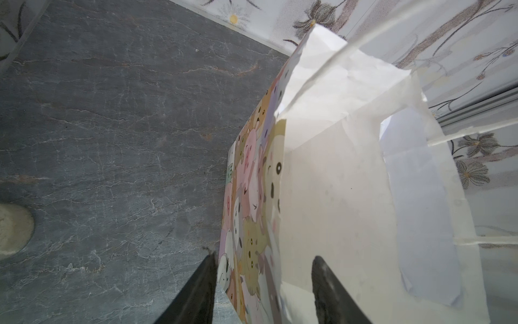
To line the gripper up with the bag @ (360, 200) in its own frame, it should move 11.0 centimetres to the right and 4.2 centimetres down.
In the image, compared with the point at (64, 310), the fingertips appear higher.
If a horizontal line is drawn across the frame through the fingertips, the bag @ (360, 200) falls above it.
